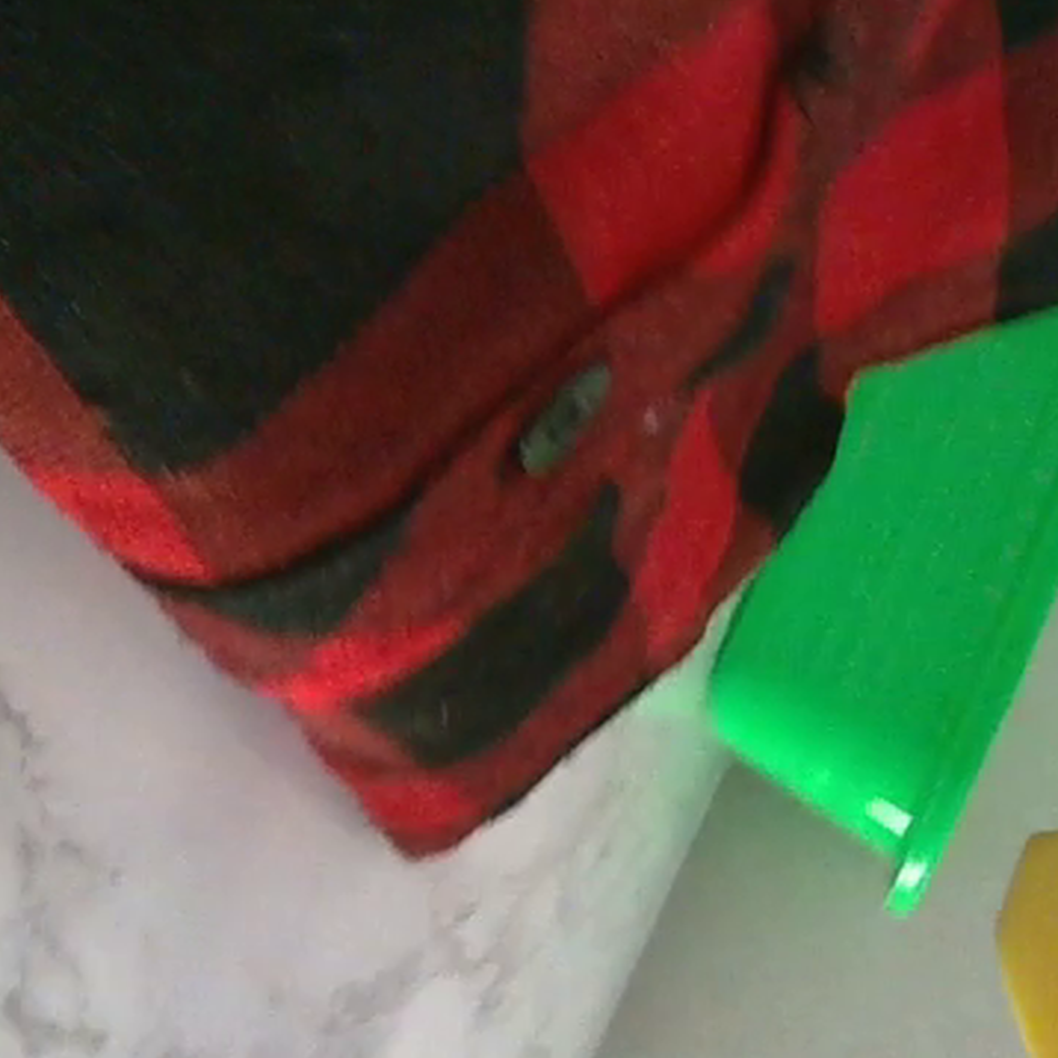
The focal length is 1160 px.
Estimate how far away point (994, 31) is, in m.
0.181
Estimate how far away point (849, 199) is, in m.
0.196
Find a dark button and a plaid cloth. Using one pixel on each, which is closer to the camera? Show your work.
Dark button: pixel (577, 400), depth ≈ 10.6 cm
Plaid cloth: pixel (415, 220), depth ≈ 8.4 cm
Comparison: 8.4 < 10.6
Closer to the camera: plaid cloth
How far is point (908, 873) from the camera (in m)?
0.396
